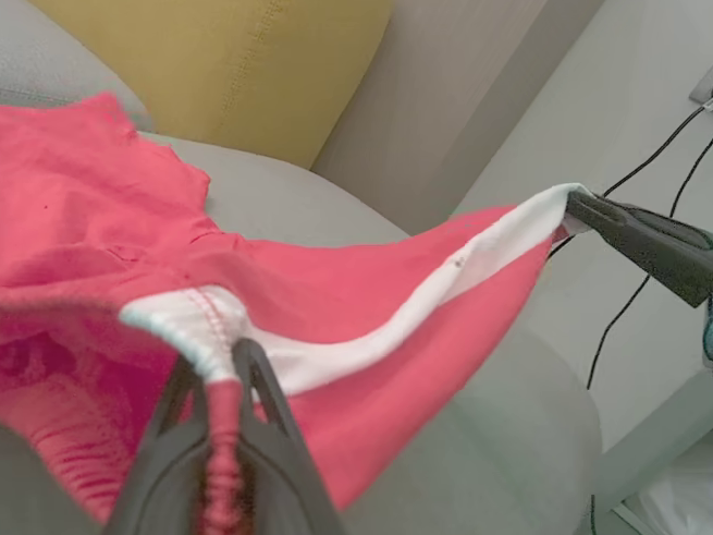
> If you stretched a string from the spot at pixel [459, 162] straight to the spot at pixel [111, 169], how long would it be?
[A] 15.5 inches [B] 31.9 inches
[B]
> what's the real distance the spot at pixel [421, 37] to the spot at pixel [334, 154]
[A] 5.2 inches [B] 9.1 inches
[B]
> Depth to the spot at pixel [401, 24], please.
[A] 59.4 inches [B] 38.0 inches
[B]
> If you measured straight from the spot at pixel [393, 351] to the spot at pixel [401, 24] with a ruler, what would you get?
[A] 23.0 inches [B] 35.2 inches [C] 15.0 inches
[B]
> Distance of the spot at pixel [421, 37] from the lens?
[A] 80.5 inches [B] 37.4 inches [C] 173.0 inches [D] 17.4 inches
[B]
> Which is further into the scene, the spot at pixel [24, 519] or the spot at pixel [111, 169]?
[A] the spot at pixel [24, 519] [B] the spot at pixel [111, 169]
[B]
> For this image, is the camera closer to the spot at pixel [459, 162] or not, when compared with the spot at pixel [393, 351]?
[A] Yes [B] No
[B]
